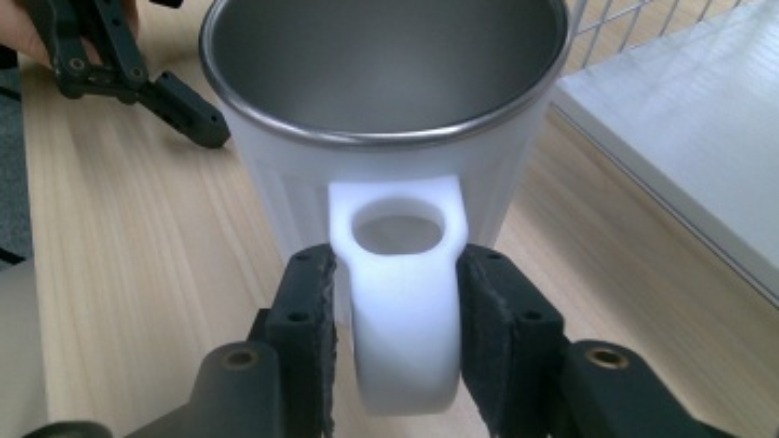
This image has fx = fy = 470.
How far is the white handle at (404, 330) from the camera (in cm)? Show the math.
True size: about 4.3 cm
Opposite edges: (396, 182), (409, 413)
Apparent size = sqrt((409 - 396)^2 + (413 - 182)^2) = 231 px
Distance = focal length * true size / apparent size = 470 * 4.3 / 231 = 8.7 cm
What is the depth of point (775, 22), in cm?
23.2
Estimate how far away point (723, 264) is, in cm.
18.0
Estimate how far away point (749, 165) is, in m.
0.18
